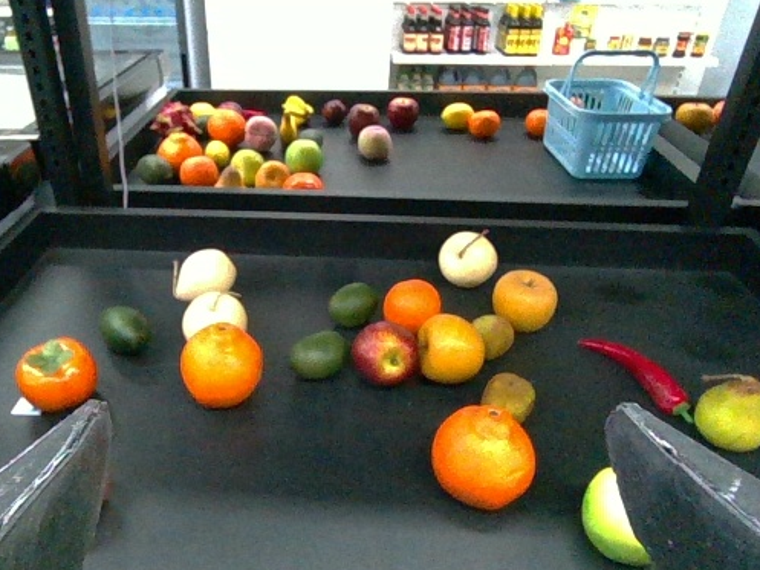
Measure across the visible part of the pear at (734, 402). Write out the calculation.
Physical size ≈ 8.5 cm
Opposite edges: (734, 375), (734, 451)
Size in pixels = 451 - 375 = 76 px
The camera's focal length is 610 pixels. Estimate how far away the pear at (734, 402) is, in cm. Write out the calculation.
Depth = focal length · physical size / size in pixels = 610 · 8.5 / 76 = 68.2 cm
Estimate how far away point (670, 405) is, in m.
0.719
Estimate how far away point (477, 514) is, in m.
0.605
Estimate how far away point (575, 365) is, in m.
0.801
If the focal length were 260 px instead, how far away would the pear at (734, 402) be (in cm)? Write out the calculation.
Depth = focal length · physical size / size in pixels = 260 · 8.5 / 76 = 29.1 cm
